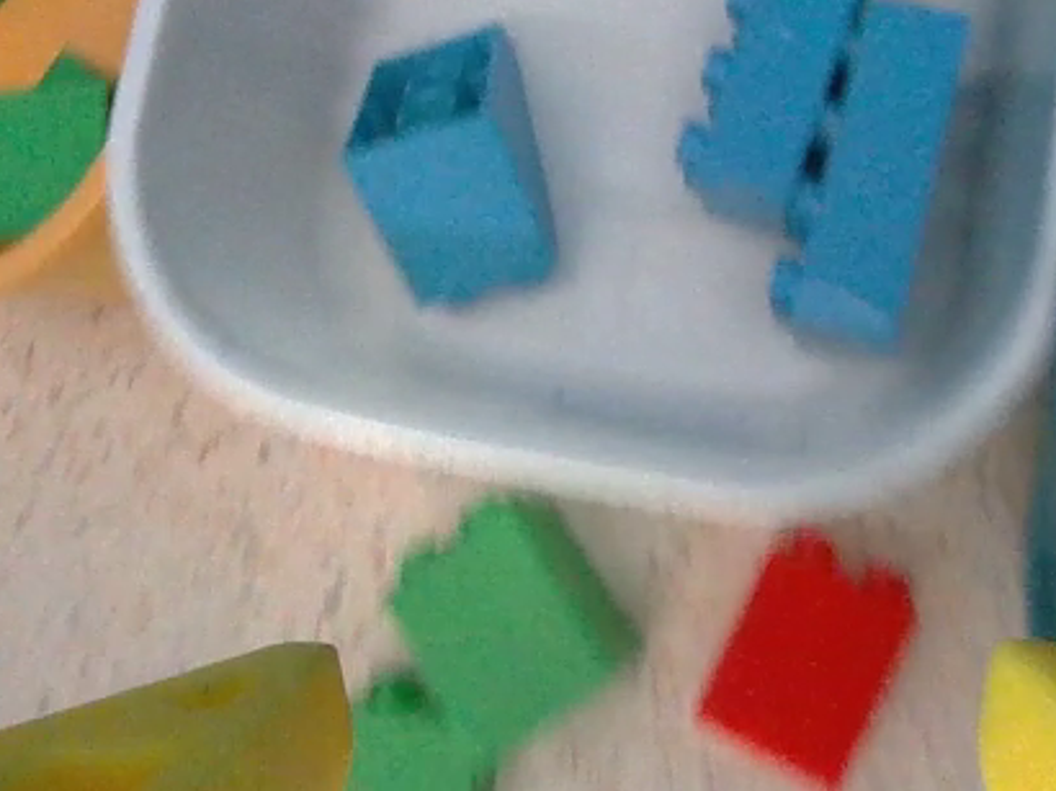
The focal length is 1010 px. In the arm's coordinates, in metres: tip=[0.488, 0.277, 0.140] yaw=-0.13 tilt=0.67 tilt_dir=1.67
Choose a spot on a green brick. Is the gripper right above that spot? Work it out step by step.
Green brick: pixel (513, 627)
Where the gripper would land: (755, 598)
Offset right in the picture ≈ -0.044 m
Offset up in the picture ≈ -0.005 m
Picture right, in the arm's axes = (cos(yaw), sin(yaw)) = (cos(-0.13), sin(-0.13)) = (0.992, -0.130)
Picture up, in the arm's axes = (-sin(yaw), cos(yaw)) = (0.130, 0.992)
Move = offset right × picture right + offset up × picture up = -0.044 × (0.992, -0.130) + (-0.005) × (0.130, 0.992) = (-0.044, 0.001) m
Target = tip + move = (0.488, 0.277) + (-0.044, 0.001) = (0.444, 0.278) m
Length of the move = √((-0.044)² + 0.001²) = 0.044 m
Lined up (within 0.02 m)? 0.044 ≥ 0.02, so no
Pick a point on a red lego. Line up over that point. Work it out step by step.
Red lego: pixel (810, 655)
Where the gripper would land: (755, 598)
Offset right in the picture ≈ 0.010 m
Offset up in the picture ≈ -0.011 m
Picture right, in the arm's axes = (cos(yaw), sin(yaw)) = (cos(-0.13), sin(-0.13)) = (0.992, -0.130)
Picture up, in the arm's axes = (-sin(yaw), cos(yaw)) = (0.130, 0.992)
Move = offset right × picture right + offset up × picture up = 0.010 × (0.992, -0.130) + (-0.011) × (0.130, 0.992) = (0.008, -0.012) m
Target = tip + move = (0.488, 0.277) + (0.008, -0.012) = (0.496, 0.265) m
Length of the move = √(0.008² + (-0.012)²) = 0.014 m
Already lined up (within 0.02 m)? 0.014 < 0.02, so yes
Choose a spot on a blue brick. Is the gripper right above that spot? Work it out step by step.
Blue brick: pixel (444, 166)
Where the gripper would land: (755, 598)
Offset right in the picture ≈ -0.055 m
Offset up in the picture ≈ 0.083 m
Picture right, in the arm's axes = (cos(yaw), sin(yaw)) = (cos(-0.13), sin(-0.13)) = (0.992, -0.130)
Picture up, in the arm's axes = (-sin(yaw), cos(yaw)) = (0.130, 0.992)
Move = offset right × picture right + offset up × picture up = -0.055 × (0.992, -0.130) + 0.083 × (0.130, 0.992) = (-0.044, 0.089) m
Target = tip + move = (0.488, 0.277) + (-0.044, 0.089) = (0.444, 0.366) m
Length of the move = √((-0.044)² + 0.089²) = 0.099 m
Lined up (within 0.02 m)? 0.099 ≥ 0.02, so no
